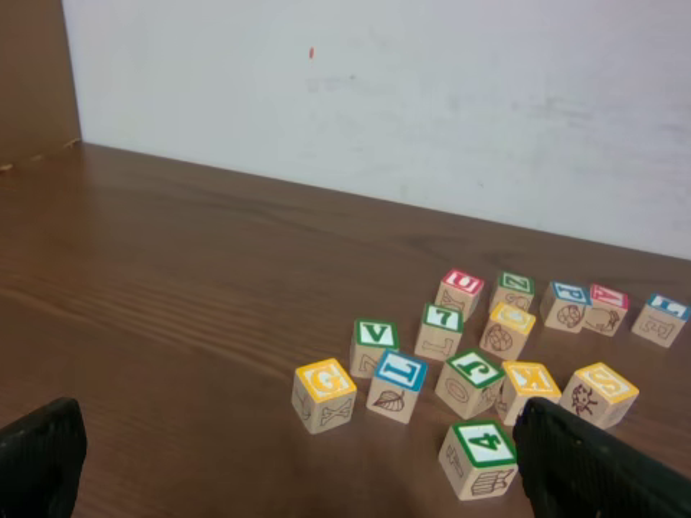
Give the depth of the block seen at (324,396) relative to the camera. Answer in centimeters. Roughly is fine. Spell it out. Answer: twenty-eight centimetres
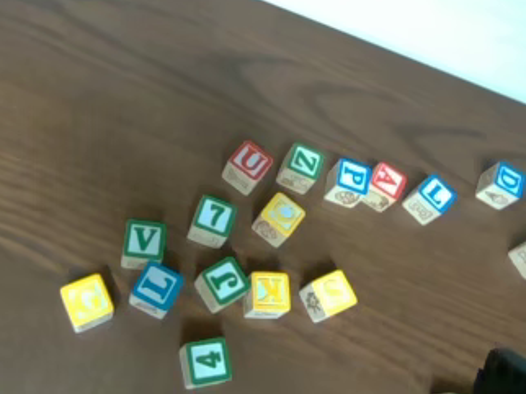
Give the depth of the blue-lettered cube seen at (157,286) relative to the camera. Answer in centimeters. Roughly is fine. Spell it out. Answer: forty centimetres
